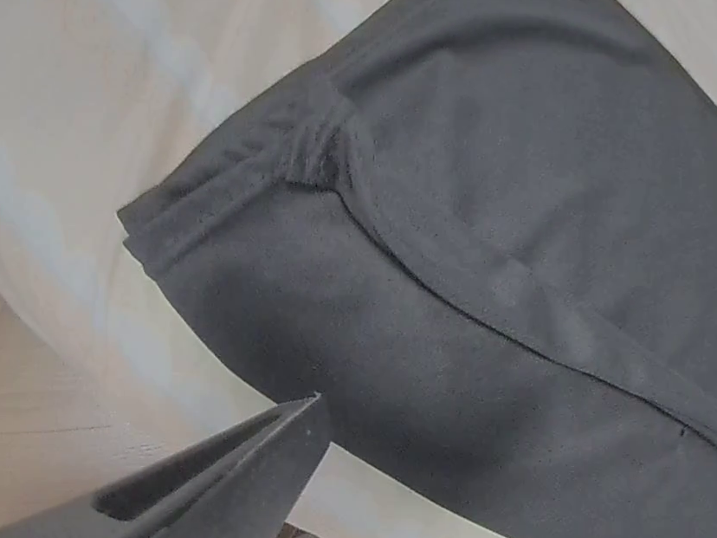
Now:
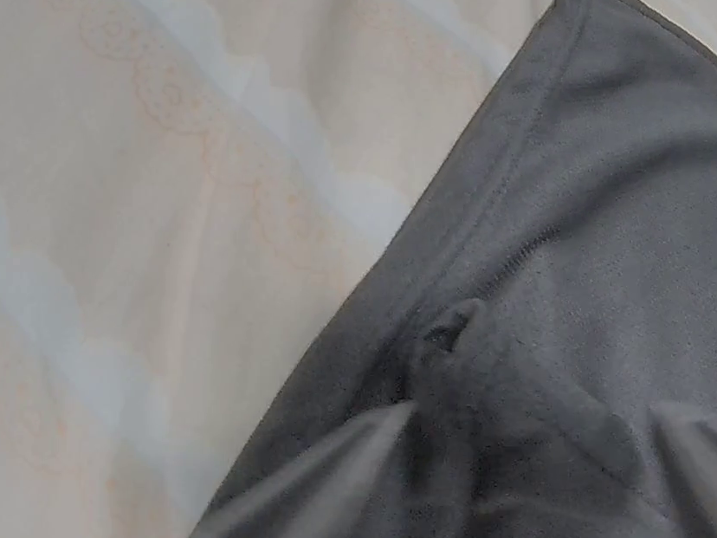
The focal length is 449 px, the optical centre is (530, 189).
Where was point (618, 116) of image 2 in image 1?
[511, 0]
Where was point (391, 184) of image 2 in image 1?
[358, 2]
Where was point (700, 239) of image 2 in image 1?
[559, 84]
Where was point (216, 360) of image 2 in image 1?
[246, 59]
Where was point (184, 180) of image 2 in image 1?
out of view
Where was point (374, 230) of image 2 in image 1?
[344, 22]
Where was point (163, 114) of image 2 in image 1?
out of view
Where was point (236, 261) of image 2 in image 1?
[266, 17]
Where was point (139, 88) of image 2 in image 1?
out of view
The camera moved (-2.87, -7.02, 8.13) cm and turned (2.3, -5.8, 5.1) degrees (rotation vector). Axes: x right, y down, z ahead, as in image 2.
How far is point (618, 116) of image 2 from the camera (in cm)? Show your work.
Match in image 1: (511, 0)
Lens distortion: too large to triangulate
Depth by eye ~ 16.9 cm
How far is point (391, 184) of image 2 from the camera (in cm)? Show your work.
Match in image 1: (358, 2)
Lens distortion: too large to triangulate
Depth by eye ~ 12.0 cm
